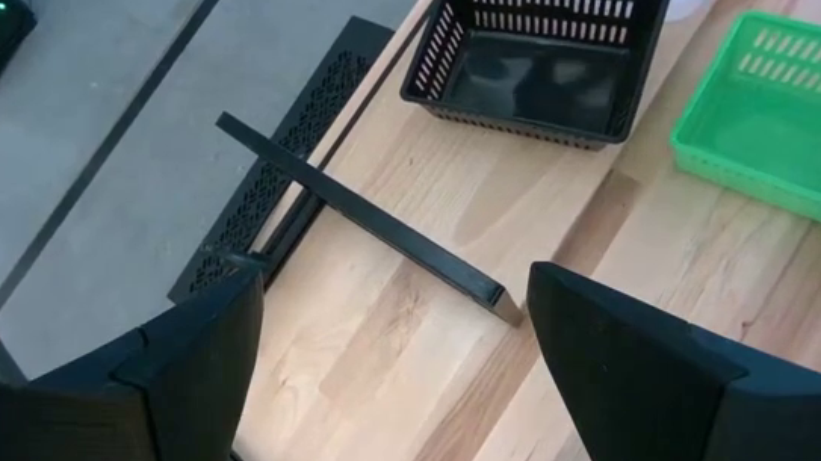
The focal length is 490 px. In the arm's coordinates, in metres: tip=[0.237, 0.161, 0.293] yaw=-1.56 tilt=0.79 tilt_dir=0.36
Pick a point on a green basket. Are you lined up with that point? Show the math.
Green basket: at (752, 127)
Spot straight below the gripper: (494, 366)
Gap right in the picture ≈ 0.208 m
Gap up in the picture ≈ 0.165 m
Picture right, in the arm's axes = (cos(yaw), sin(yaw)) = (cos(-1.56), sin(-1.56)) = (0.011, -1.000)
Picture up, in the arm's axes = (-sin(yaw), cos(yaw)) = (1.000, 0.011)
Move = gap right * picture right + gap up * picture up = 0.208 * (0.011, -1.000) + 0.165 * (1.000, 0.011) = (0.167, -0.206) m
Goal = tip + move = (0.237, 0.161) + (0.167, -0.206) = (0.404, -0.045) m
Length of the move = sqrt(0.167^2 + (-0.206)^2) = 0.265 m
Lined up (within 0.02 m)? 0.265 >= 0.02, so no
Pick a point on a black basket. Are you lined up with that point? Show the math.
Black basket: at (532, 59)
Spot straight below the gripper: (494, 366)
Gap right in the picture ≈ 0.061 m
Gap up in the picture ≈ 0.234 m
Picture right, in the arm's axes = (cos(yaw), sin(yaw)) = (cos(-1.56), sin(-1.56)) = (0.011, -1.000)
Picture up, in the arm's axes = (-sin(yaw), cos(yaw)) = (1.000, 0.011)
Move = gap right * picture right + gap up * picture up = 0.061 * (0.011, -1.000) + 0.234 * (1.000, 0.011) = (0.235, -0.058) m
Goal = tip + move = (0.237, 0.161) + (0.235, -0.058) = (0.472, 0.103) m
Length of the move = sqrt(0.235^2 + (-0.058)^2) = 0.242 m
Lined up (within 0.02 m)? 0.242 >= 0.02, so no
